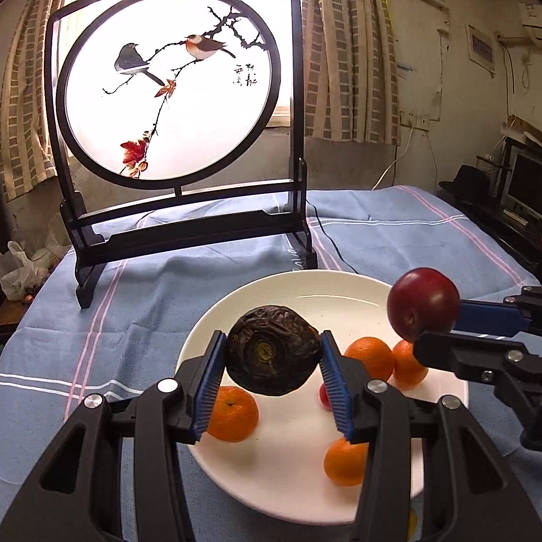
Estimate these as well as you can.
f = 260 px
Approaching the black-framed round bird screen to sweep it apart from the dark wrinkled fruit at pixel <273, 361>: come at it from the left or right, in camera terms?
A: right
B: left
Answer:
A
If the arm drove the camera straight at either of the dark wrinkled fruit at pixel <273, 361> or the black-framed round bird screen at the same speed, which would leave more time to stop before impact?
A: the dark wrinkled fruit
B: the black-framed round bird screen
Answer:
B
From the camera's perspective, is 'to the left of the dark wrinkled fruit at pixel <273, 361>' a wrong description of where the black-framed round bird screen is?
A: no
B: yes
Answer:
A
Under the convention that brightness falls off with distance from the lens in a depth image, which object shows up more dimly, the dark wrinkled fruit at pixel <273, 361> or the black-framed round bird screen?
A: the black-framed round bird screen
B: the dark wrinkled fruit
Answer:
A
